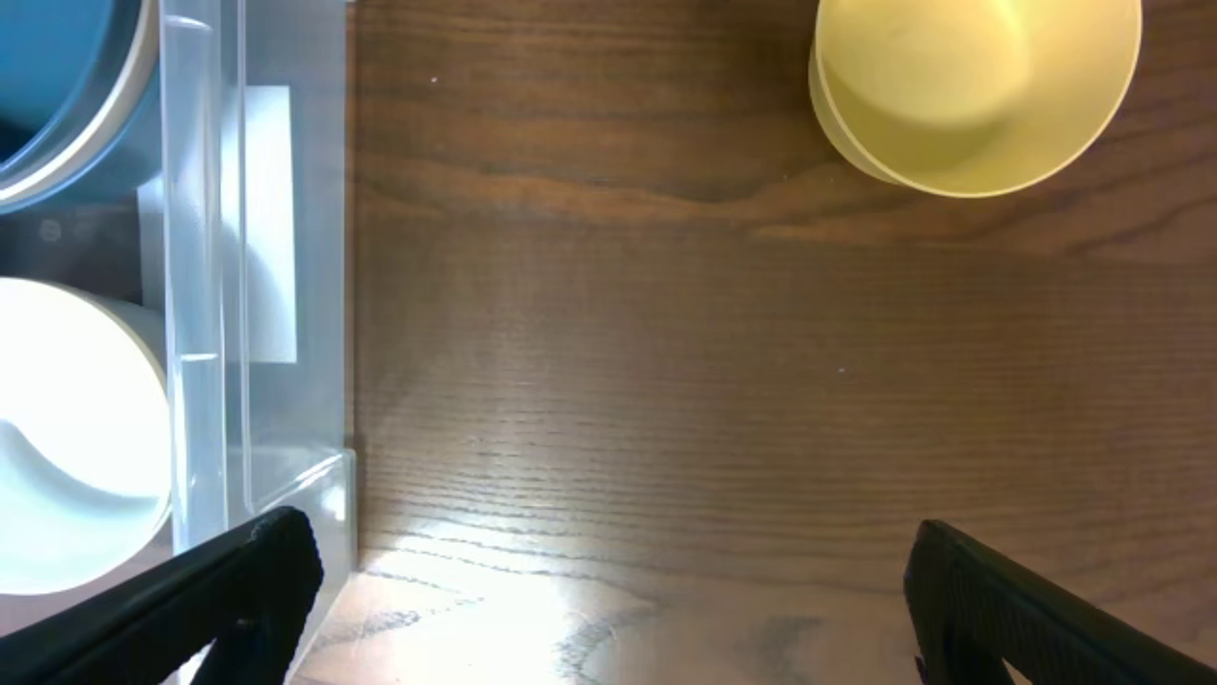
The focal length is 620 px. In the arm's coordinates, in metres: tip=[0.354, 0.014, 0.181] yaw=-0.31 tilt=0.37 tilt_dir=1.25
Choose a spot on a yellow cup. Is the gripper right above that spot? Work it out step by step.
Yellow cup: pixel (970, 88)
Spot straight below the gripper: (603, 391)
Offset right in the image ≈ 0.162 m
Offset up in the image ≈ 0.136 m
Image right, in the arm's axes = (cos(yaw), sin(yaw)) = (cos(-0.31), sin(-0.31)) = (0.952, -0.305)
Image up, in the arm's axes = (-sin(yaw), cos(yaw)) = (0.305, 0.952)
Move = offset right × image right + offset up × image up = 0.162 × (0.952, -0.305) + 0.136 × (0.305, 0.952) = (0.196, 0.080) m
Target = tip + move = (0.354, 0.014) + (0.196, 0.080) = (0.550, 0.094) m
Distance to move = √(0.196² + 0.080²) = 0.212 m
Lined up (within 0.02 m)? 0.212 ≥ 0.02, so no
